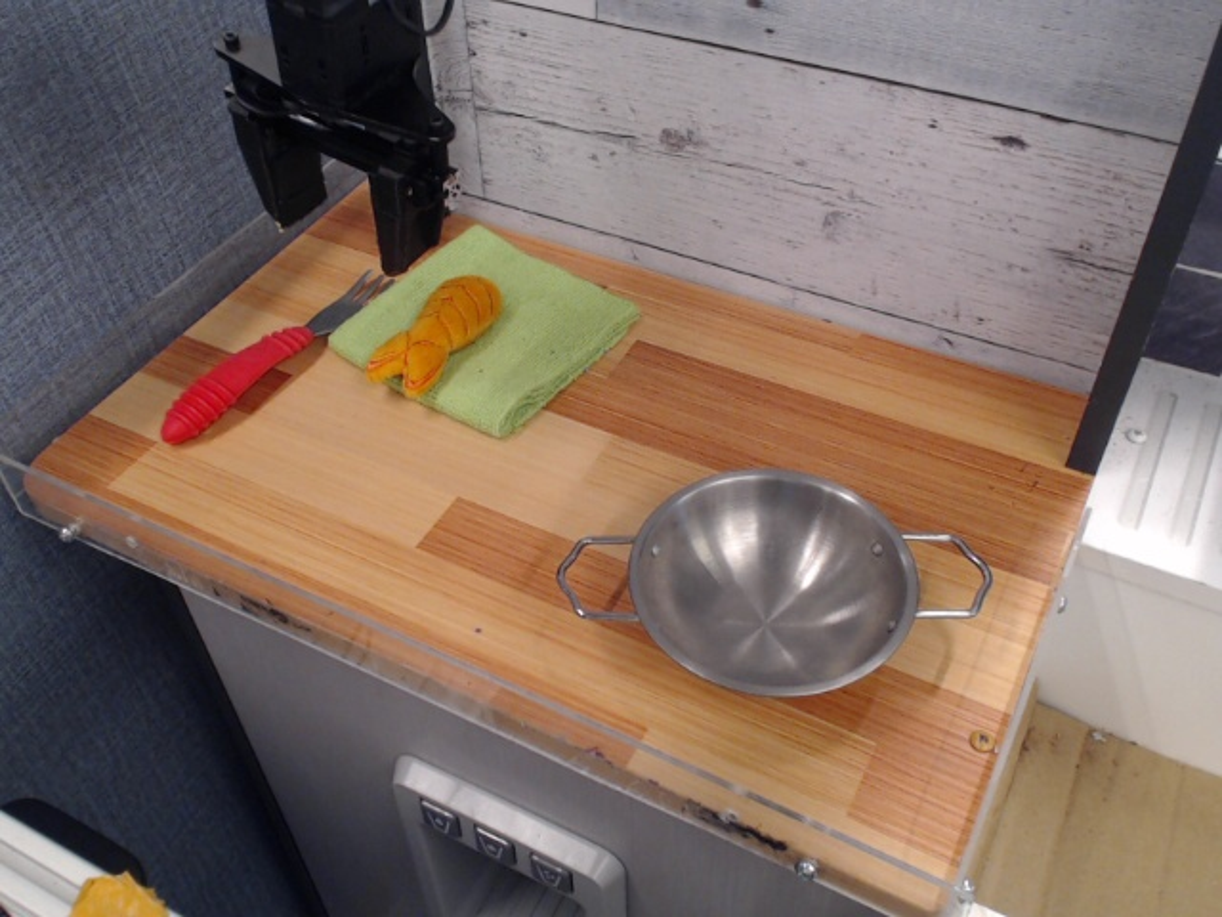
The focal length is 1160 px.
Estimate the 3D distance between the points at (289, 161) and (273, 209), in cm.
2.0
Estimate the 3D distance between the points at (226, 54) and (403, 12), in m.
0.069
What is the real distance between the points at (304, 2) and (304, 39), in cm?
2.0
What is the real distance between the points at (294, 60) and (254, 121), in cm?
4.0
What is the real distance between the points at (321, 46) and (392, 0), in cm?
3.3
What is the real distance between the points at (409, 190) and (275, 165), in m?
0.068
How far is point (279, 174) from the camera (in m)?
0.442
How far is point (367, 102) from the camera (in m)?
0.401
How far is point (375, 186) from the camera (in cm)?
40.7
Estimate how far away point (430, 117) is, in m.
0.396
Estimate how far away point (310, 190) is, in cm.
46.1
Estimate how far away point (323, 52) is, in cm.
38.1
